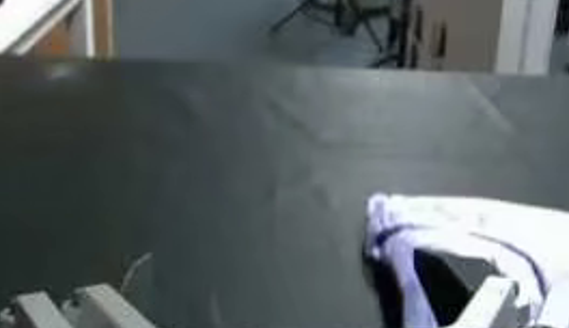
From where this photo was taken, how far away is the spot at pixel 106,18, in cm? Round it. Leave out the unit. 206
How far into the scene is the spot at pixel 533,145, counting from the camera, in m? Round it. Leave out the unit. 0.57
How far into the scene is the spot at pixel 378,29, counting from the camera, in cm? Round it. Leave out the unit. 358
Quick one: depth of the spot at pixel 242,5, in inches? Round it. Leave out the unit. 153
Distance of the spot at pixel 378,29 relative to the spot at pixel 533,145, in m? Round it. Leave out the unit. 3.11
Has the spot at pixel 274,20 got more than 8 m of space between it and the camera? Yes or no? no
